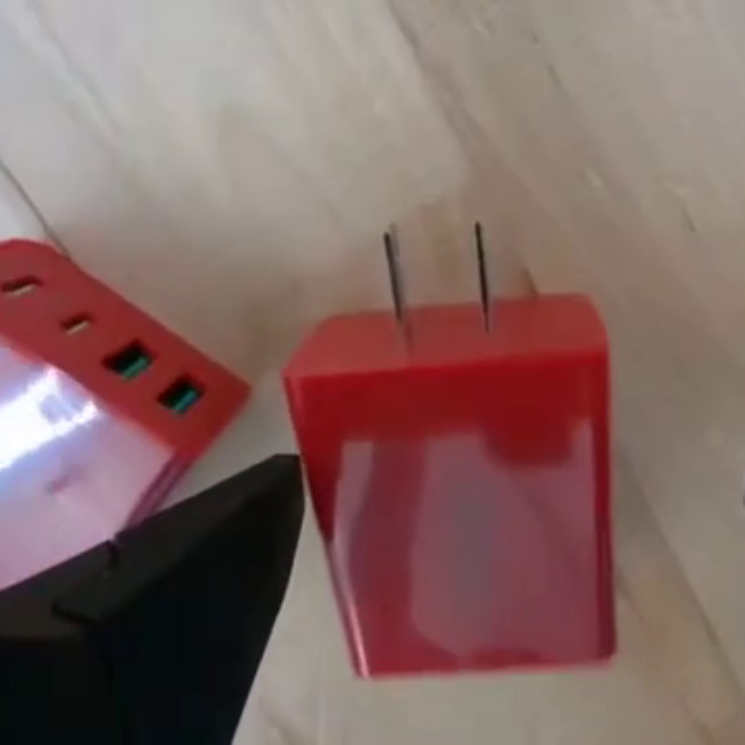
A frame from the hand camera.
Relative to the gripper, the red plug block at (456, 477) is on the left.
